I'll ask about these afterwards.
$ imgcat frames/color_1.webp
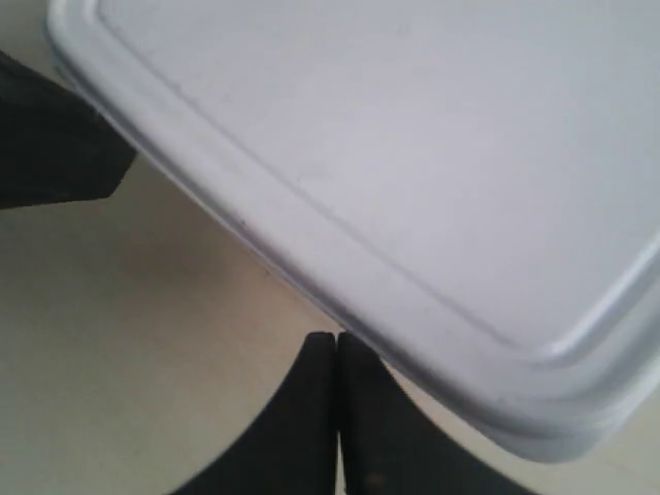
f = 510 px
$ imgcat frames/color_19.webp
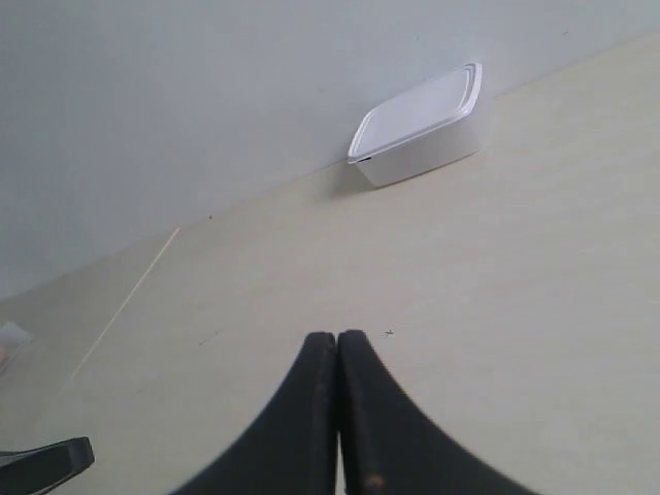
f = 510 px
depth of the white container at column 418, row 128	0.629 m.
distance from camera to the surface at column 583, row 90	0.589 m.
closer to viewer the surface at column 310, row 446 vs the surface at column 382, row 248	The surface at column 310, row 446.
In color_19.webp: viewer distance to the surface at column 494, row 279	0.462 m.
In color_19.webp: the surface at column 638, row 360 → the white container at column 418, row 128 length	0.372 m.
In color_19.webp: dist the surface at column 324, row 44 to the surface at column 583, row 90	0.339 m.
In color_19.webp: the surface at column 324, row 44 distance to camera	0.717 m.
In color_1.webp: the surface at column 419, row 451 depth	0.070 m.
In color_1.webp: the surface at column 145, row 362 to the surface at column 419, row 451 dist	0.127 m.
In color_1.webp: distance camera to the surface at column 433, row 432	0.075 m.
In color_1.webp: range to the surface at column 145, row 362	0.172 m.
